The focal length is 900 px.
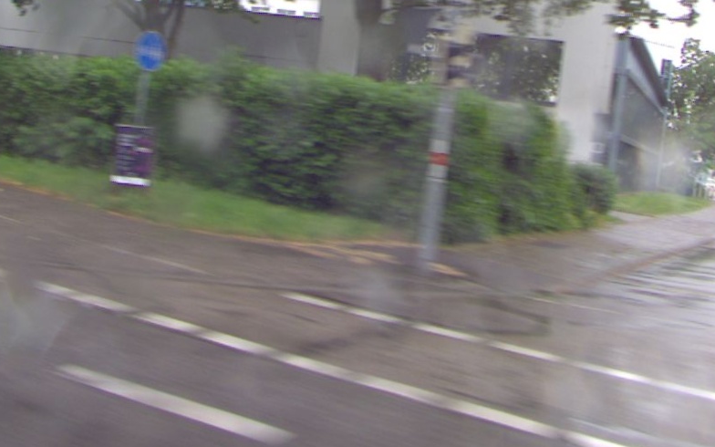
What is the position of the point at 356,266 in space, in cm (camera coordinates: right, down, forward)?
(-3, 51, 1137)

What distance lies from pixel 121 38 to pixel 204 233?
91.2 ft

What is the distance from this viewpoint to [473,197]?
14905 mm

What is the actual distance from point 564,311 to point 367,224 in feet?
14.0

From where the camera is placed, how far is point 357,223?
13.9 meters

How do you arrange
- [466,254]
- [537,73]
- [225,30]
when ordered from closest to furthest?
[466,254] → [537,73] → [225,30]

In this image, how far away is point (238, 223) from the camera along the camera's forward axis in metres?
12.8

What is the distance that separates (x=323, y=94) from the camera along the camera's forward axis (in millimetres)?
15153

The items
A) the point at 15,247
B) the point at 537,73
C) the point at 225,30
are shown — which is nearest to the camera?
the point at 15,247

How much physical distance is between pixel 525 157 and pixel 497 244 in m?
2.34

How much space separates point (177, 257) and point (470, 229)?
6503mm

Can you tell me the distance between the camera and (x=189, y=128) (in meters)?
16.5

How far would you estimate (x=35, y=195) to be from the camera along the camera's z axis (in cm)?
1344

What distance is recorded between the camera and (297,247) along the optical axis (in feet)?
39.8

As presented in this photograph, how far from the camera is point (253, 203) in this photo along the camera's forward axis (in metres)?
14.1

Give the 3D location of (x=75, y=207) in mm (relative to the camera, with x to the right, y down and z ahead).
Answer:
(-4129, -217, 12965)

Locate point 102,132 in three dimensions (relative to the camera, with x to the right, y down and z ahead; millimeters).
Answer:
(-5018, -1715, 17383)

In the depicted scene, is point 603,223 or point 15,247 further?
point 603,223

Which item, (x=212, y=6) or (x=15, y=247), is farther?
(x=212, y=6)

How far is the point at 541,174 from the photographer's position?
18526 millimetres

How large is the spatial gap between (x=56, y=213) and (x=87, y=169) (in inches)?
211

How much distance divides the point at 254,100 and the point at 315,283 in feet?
22.0

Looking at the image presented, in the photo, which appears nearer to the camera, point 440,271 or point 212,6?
point 440,271
